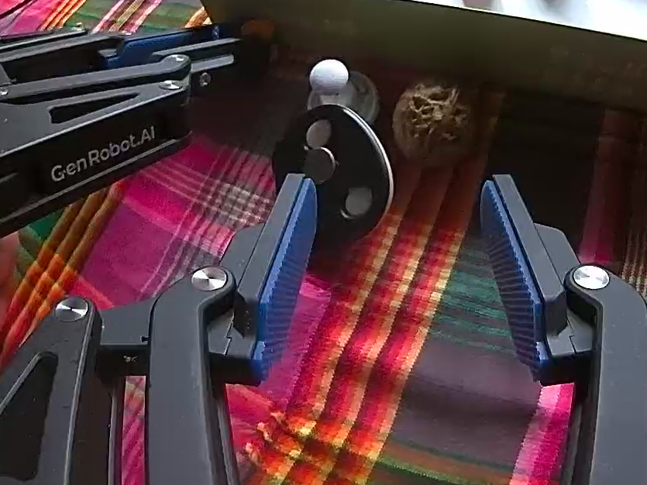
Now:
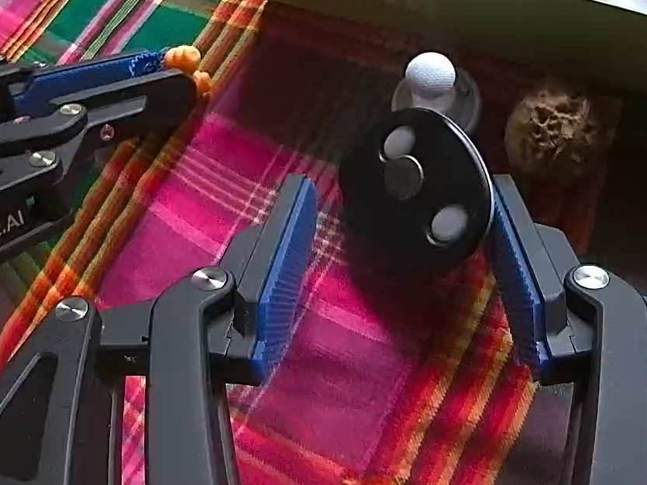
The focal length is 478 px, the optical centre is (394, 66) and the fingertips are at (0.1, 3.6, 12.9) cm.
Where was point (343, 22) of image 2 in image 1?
[277, 45]
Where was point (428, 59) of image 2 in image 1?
[326, 64]
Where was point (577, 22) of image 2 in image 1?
[473, 32]
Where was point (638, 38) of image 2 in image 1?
[527, 40]
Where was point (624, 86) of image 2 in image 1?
[517, 84]
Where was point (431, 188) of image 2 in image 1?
[342, 173]
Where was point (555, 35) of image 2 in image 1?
[455, 44]
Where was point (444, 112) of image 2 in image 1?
[349, 108]
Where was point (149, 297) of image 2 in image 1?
[143, 291]
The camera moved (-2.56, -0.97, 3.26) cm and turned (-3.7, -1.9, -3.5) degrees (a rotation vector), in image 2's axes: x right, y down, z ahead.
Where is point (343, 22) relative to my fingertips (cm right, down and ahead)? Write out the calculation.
Match in image 1: (277, 45)
Lens distortion: too large to triangulate
Estimated depth ~ 17.3 cm
Right of the camera = (x - centre x) * depth / focal length = (343 - 394) * 17.3 / 478 = -1.8 cm
Down from the camera = (y - centre y) * depth / focal length = (22 - 66) * 17.3 / 478 = -1.6 cm
From the fingertips = (right, down, depth) - fingertips = (-1.8, -1.6, 17.3) - (0.1, 3.6, 12.9) = (-1.9, -5.2, 4.4) cm
If I closed now, would that point be between the fingertips? no
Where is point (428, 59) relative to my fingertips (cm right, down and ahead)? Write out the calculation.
Match in image 1: (326, 64)
Lens distortion: small
Corrected for the turn = (326, 64) rotated by (3.7, 1.9, 3.5) degrees = (343, 30)
Shift in x = 343 - 428 = -85 px
Pixels from centre = 343 - 394 = -51 px
Depth = (focal length * move right - pixels from centre * move ahead) / shift = (478 * (-2.56) - (-51) * 3.26) / (-85) = (-1223.68 - (-166.26)) / (-85) = -1057.42 / (-85) = 12.4 cm
Right of the camera = (x - centre x) * depth / focal length = (428 - 394) * 12.4 / 478 = 0.9 cm
Down from the camera = (y - centre y) * depth / focal length = (59 - 66) * 12.4 / 478 = -0.2 cm
From the fingertips = (right, down, depth) - fingertips = (0.9, -0.2, 12.4) - (0.1, 3.6, 12.9) = (0.8, -3.8, -0.5) cm
If I closed now, would that point be between the fingertips? no
